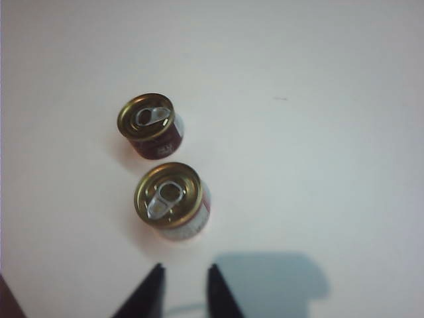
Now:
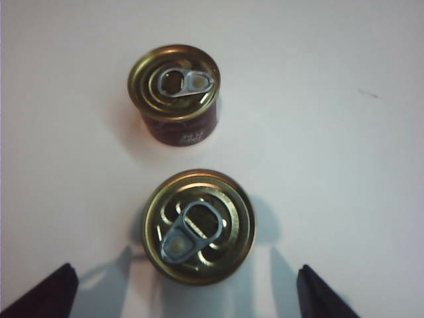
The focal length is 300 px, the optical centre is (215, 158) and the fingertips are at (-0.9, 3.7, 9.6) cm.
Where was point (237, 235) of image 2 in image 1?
[192, 196]
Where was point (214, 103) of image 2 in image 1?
[172, 124]
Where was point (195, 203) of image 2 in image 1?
[165, 183]
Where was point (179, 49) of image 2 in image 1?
[146, 97]
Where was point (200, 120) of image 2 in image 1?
[166, 137]
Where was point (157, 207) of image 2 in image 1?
[143, 189]
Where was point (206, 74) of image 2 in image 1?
[164, 107]
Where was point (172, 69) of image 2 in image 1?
[143, 109]
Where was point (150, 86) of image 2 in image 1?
[131, 122]
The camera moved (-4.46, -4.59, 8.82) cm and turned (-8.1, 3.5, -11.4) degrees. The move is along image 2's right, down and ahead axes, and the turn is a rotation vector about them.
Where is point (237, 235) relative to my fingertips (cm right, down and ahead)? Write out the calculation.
Same point in image 1: (192, 196)
Lens distortion: small
Corrected for the turn = (192, 196) rotated by (8.1, -3.5, 11.4) degrees = (171, 147)
Parallax in y = 147 - 235 = -88 px
Pixels from centre = 147 - 158 = -11 px
Depth = (focal length × move down - pixels from centre × move ahead) / parallax = (300 × (-4.59) - (-11) × 8.82) / (-88) = (-1377 - (-97.02)) / (-88) = -1279.98 / (-88) = 14.5 cm
Right of the camera = (x - centre x) × depth / focal length = (237 - 215) × 14.5 / 300 = 1.1 cm
Down from the camera = (y - centre y) × depth / focal length = (235 - 158) × 14.5 / 300 = 3.7 cm
Offset = (right, down, depth) - fingertips = (1.1, 3.7, 14.5) - (-0.9, 3.7, 9.6) = (2.0, 0.0, 4.9) cm
Between the fingers? no
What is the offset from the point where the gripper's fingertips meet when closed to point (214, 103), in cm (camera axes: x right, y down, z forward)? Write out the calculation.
Same point in image 1: (172, 124)
Lens distortion: small
Corrected for the turn = (172, 124) rotated by (8.1, -3.5, 11.4) degrees = (164, 70)
Parallax in x = 164 - 214 = -50 px
Pixels from centre = 164 - 215 = -51 px
Depth = (focal length × move right - pixels from centre × move ahead) / parallax = (300 × (-4.46) - (-51) × 8.82) / (-50) = (-1338 - (-449.82)) / (-50) = -888.18 / (-50) = 17.8 cm
Right of the camera = (x - centre x) × depth / focal length = (214 - 215) × 17.8 / 300 = -0.1 cm
Down from the camera = (y - centre y) × depth / focal length = (103 - 158) × 17.8 / 300 = -3.3 cm
Offset = (right, down, depth) - fingertips = (-0.1, -3.3, 17.8) - (-0.9, 3.7, 9.6) = (0.8, -7.0, 8.2) cm
Between the fingers? no
